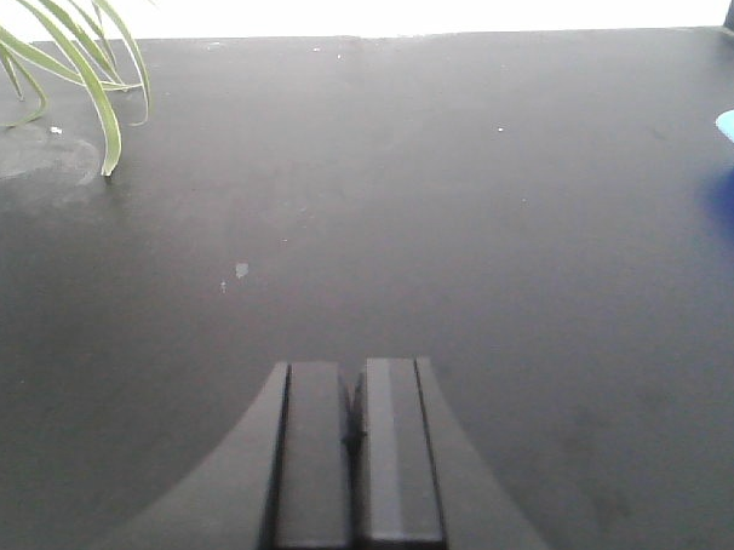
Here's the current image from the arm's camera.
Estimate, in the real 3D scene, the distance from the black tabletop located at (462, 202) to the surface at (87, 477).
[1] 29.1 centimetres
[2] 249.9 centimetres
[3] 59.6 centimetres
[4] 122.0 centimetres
1
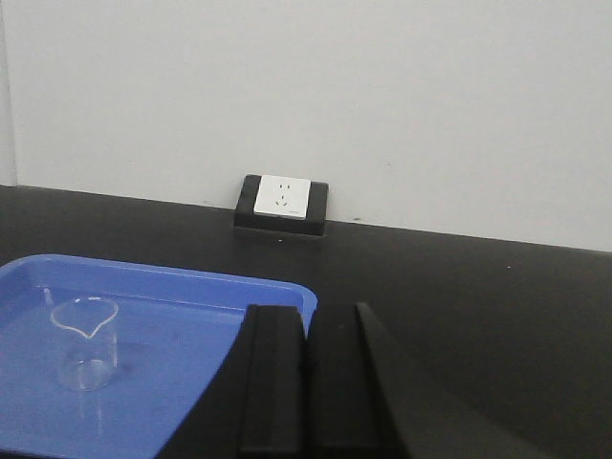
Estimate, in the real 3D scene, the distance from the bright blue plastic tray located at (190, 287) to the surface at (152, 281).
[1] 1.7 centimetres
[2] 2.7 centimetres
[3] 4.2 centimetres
3
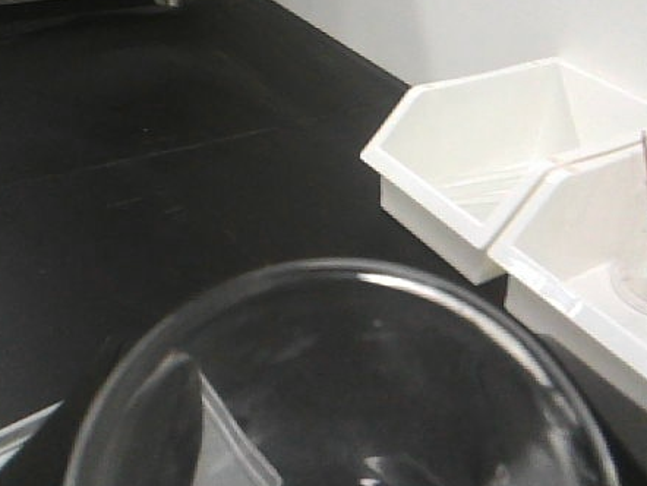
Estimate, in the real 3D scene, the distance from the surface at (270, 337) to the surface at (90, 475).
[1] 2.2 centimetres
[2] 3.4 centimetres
2
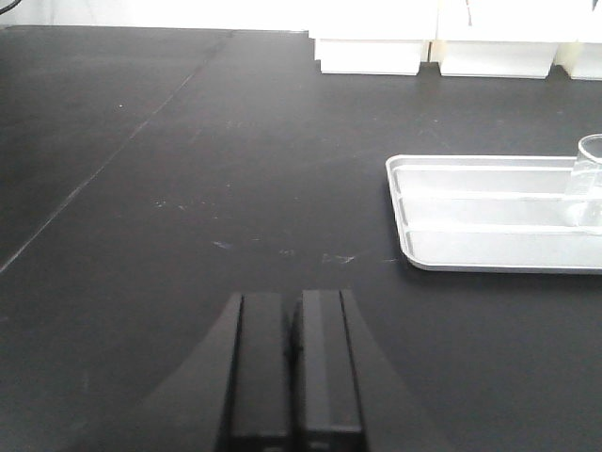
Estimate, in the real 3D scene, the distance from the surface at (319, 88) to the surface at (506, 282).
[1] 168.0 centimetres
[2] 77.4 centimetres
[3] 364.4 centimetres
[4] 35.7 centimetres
4
